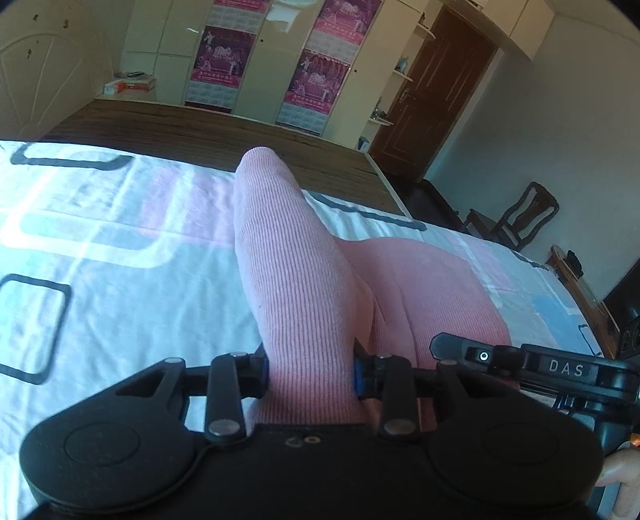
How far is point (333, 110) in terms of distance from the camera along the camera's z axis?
2170mm

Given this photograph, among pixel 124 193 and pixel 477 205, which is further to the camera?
pixel 477 205

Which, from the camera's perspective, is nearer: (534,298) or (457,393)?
(457,393)

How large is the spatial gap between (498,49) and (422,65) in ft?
3.505

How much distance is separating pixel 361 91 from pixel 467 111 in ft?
5.073

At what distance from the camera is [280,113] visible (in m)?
2.109

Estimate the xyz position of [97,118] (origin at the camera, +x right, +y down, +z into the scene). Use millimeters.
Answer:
(-1164, -827, 1129)

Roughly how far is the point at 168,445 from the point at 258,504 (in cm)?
2.4

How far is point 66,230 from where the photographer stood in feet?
0.834

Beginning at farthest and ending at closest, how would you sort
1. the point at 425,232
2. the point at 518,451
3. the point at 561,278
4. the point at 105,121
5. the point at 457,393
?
1. the point at 561,278
2. the point at 105,121
3. the point at 425,232
4. the point at 457,393
5. the point at 518,451

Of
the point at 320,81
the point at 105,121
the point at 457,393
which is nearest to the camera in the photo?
the point at 457,393

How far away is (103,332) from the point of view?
0.206m

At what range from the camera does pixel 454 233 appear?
2.003 ft

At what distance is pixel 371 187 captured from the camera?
1.536 m

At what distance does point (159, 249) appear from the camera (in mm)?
295

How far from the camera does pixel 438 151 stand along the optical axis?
10.138 ft

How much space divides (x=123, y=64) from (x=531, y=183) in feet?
11.406

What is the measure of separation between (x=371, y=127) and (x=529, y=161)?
1567mm

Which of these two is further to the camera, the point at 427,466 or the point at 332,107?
the point at 332,107

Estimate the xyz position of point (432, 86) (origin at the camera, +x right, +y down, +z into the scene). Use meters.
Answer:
(1.240, -1.932, 2.486)

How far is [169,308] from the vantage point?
254mm

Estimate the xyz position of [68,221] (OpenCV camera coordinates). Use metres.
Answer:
(-0.293, -0.061, 0.263)

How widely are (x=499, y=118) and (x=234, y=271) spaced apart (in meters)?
3.276
